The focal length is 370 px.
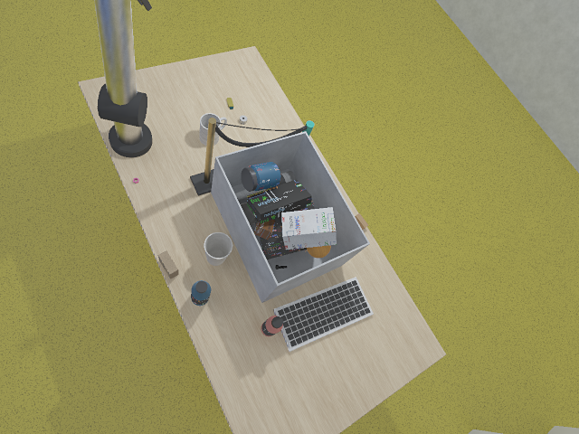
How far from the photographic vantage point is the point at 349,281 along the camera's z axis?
1220 mm

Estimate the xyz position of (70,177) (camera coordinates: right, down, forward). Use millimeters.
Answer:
(-1045, -187, 1779)

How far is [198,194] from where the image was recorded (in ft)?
3.993

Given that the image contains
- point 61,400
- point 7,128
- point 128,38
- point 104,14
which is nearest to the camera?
point 104,14

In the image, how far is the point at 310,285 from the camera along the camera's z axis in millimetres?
1197

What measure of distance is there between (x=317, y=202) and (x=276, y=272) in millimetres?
269

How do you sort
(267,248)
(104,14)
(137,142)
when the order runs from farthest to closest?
(137,142), (267,248), (104,14)

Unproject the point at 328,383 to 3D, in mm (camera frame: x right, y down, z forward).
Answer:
(115, 486, 1089)

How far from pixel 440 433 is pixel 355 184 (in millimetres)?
1303

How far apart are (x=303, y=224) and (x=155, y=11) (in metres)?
2.056

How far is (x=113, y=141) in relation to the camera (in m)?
1.193

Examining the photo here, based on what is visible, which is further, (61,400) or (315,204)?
(61,400)

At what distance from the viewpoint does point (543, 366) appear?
1.990 meters

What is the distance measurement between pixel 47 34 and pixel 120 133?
1.445m

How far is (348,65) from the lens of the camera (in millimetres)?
2562

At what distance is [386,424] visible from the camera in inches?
66.06

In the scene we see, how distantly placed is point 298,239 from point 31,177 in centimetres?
144.5

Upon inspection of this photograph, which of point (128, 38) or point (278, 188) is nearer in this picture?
point (128, 38)

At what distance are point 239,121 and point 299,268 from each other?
1.931 ft

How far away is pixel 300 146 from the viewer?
1214 mm

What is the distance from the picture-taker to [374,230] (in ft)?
6.816

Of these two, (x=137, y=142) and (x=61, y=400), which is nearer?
(x=137, y=142)

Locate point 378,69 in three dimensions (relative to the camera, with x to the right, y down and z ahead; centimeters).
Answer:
(62.5, -103.8, 262.2)
